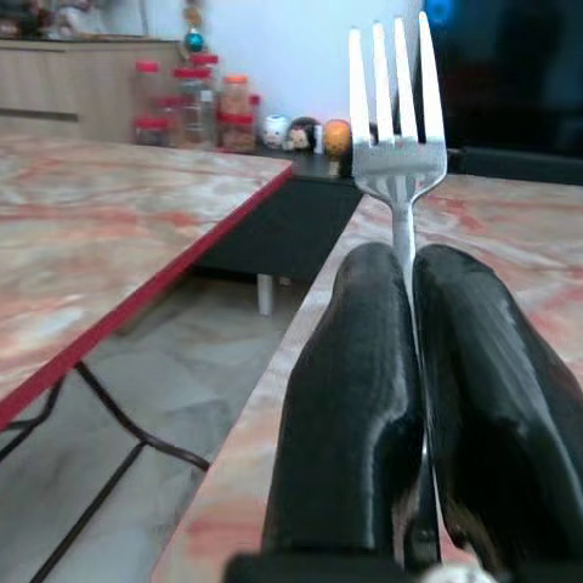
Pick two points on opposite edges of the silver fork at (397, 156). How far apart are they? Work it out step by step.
Actual size: about 2.3 cm
Edge pixels: (354, 158), (446, 154)
Apparent size = sqrt((446 - 354)^2 + (158 - 154)^2) = 92 px
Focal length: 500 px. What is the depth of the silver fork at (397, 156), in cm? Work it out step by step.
Distance from the camera = focal length * actual size / apparent size = 500 * 2.3 / 92 = 12.5 cm
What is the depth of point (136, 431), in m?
1.176
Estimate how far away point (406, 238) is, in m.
0.115
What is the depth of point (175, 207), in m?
0.628
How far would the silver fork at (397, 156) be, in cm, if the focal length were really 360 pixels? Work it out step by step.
Distance from the camera = focal length * actual size / apparent size = 360 * 2.3 / 92 = 9.0 cm
